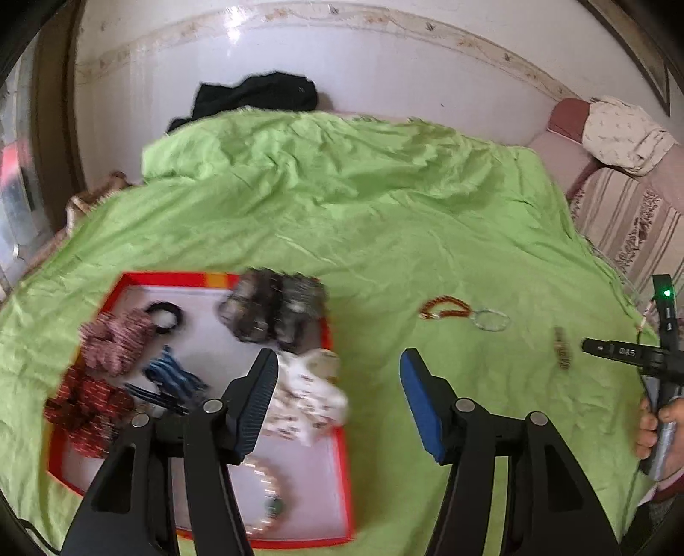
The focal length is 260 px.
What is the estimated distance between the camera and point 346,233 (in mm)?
422

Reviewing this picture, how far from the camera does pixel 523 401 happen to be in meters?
0.218

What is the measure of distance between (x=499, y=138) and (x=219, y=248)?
981 millimetres

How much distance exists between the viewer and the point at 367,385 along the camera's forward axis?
23.3 centimetres

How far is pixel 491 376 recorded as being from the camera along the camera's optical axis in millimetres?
246

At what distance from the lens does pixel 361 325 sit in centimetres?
28.9

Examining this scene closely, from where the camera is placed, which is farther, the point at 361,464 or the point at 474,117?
the point at 474,117

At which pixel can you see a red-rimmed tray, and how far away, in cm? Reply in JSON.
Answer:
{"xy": [339, 470], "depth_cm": 15.6}

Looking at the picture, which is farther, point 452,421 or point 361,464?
point 361,464

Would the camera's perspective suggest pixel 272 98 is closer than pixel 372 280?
No

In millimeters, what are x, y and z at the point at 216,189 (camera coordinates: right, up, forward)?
(-228, 178, 424)

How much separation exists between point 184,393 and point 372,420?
0.156 metres

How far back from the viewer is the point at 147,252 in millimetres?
332

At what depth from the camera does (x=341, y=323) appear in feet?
0.948

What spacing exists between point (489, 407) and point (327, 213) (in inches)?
15.84

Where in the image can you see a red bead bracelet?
(444, 308)

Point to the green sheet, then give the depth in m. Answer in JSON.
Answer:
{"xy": [364, 213], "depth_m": 0.462}

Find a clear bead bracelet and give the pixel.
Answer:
(491, 320)

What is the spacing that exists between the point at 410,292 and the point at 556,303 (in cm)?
29.2

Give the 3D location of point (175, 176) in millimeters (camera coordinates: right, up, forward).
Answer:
(-378, 251, 482)

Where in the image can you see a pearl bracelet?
(272,498)

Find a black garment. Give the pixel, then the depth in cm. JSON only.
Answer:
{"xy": [256, 96], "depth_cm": 50.9}

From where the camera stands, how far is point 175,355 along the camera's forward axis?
21.5 cm
